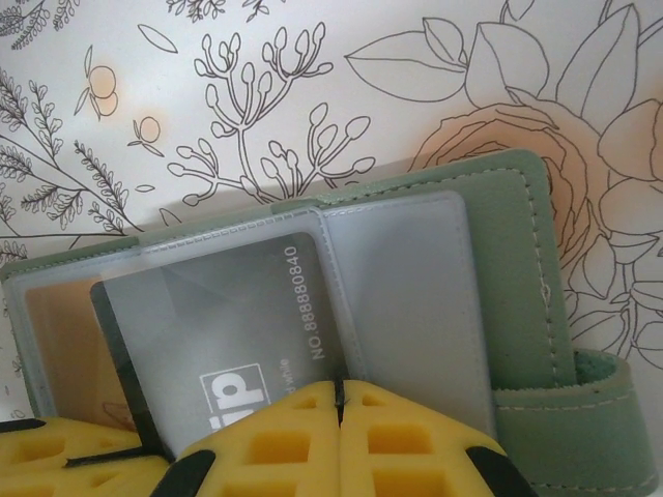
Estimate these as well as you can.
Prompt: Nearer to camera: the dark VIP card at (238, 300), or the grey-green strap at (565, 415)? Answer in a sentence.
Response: Of the dark VIP card at (238, 300) and the grey-green strap at (565, 415), the shallower in depth is the grey-green strap.

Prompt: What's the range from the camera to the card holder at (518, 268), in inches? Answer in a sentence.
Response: The range from the camera to the card holder at (518, 268) is 3.0 inches.

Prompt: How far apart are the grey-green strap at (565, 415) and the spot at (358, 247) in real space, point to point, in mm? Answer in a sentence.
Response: Going straight from the grey-green strap at (565, 415) to the spot at (358, 247) covers 50 millimeters.

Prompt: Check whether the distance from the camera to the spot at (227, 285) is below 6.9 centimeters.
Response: no

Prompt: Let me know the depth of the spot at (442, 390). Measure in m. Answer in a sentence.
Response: The spot at (442, 390) has a depth from the camera of 0.083 meters.

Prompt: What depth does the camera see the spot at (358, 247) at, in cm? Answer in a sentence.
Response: From the lens, the spot at (358, 247) is about 8.5 centimeters away.

